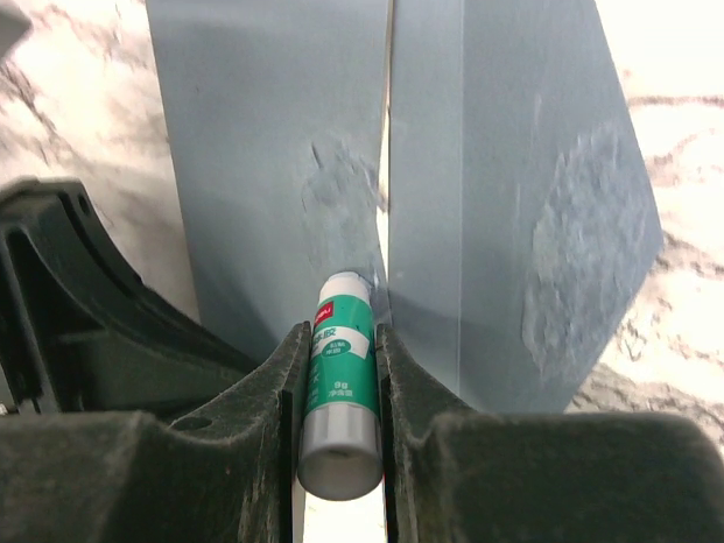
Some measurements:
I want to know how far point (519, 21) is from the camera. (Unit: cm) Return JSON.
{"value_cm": 12.5}
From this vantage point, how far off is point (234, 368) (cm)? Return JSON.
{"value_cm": 16.2}
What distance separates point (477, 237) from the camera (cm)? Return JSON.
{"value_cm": 14.6}
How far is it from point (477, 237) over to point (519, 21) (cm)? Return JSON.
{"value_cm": 6.2}
